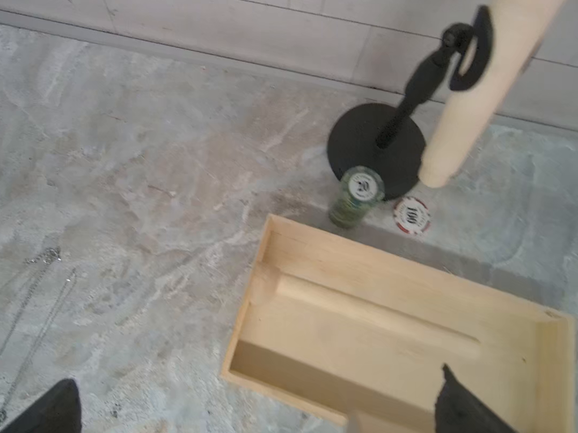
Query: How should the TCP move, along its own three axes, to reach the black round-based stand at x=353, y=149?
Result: Right by 11.3 cm, down by 6.0 cm and forward by 33.3 cm.
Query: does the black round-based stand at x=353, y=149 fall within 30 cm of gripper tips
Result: Nope.
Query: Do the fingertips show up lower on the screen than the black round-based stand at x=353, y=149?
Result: Yep.
